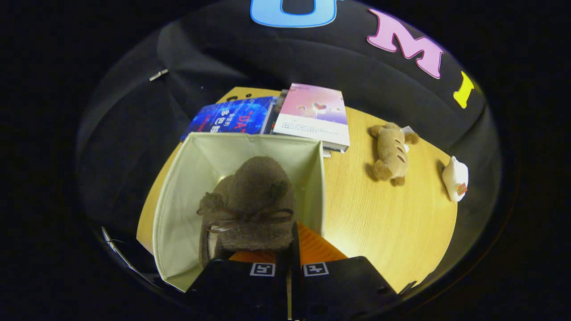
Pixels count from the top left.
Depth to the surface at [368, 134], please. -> 43.1 centimetres
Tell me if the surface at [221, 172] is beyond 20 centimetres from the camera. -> yes
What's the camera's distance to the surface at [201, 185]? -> 21.8 centimetres
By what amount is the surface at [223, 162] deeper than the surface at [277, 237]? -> 13.8 centimetres
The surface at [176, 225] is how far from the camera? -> 14.6 centimetres
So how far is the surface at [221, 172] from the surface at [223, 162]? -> 4.1 centimetres
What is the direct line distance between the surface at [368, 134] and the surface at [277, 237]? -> 46.7 centimetres
